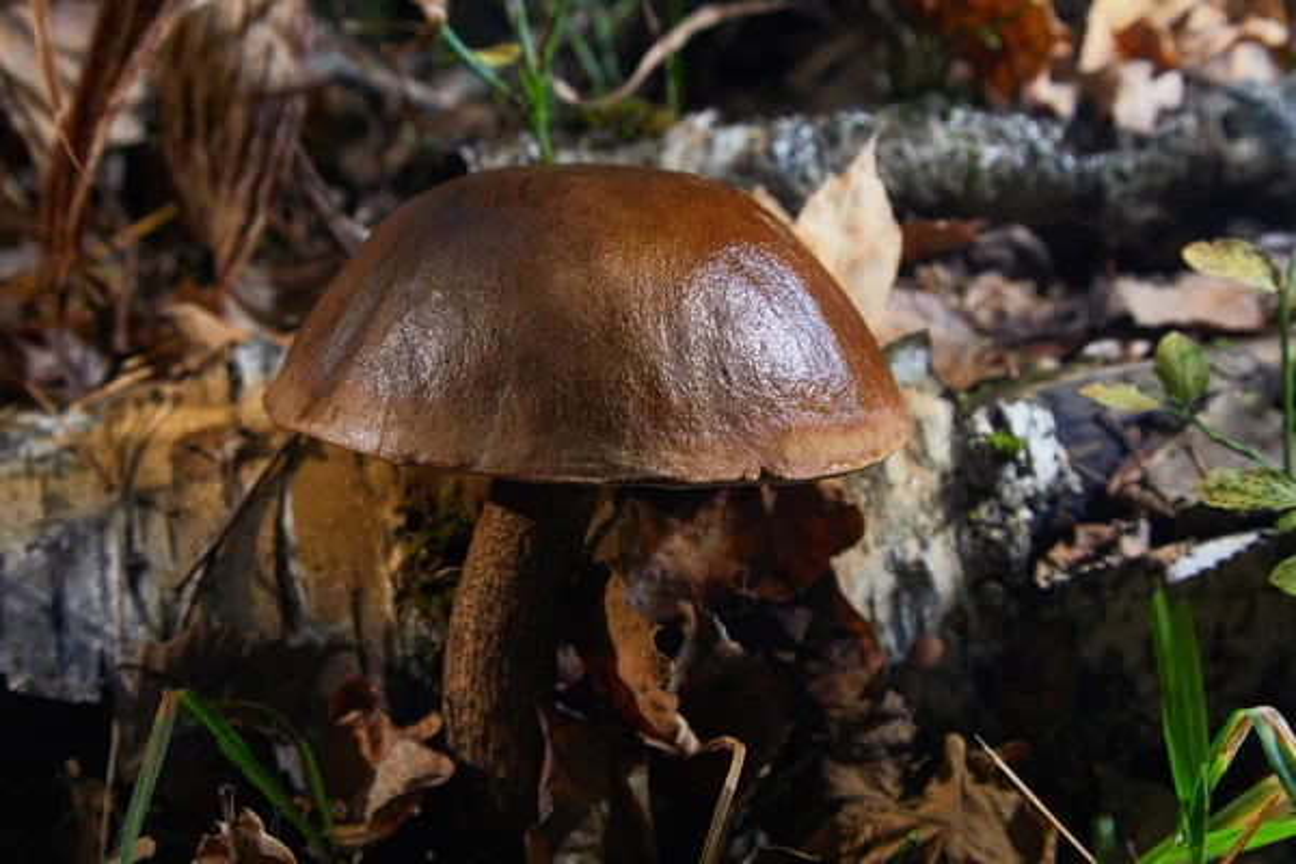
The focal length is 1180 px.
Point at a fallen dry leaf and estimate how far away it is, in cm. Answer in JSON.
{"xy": [737, 541], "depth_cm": 22.0}
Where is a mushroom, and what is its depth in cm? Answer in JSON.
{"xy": [577, 387], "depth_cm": 16.3}
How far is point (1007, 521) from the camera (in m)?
0.224
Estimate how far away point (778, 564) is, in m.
0.219
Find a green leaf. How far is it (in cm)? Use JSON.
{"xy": [1180, 698], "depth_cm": 17.0}
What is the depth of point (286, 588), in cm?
21.4
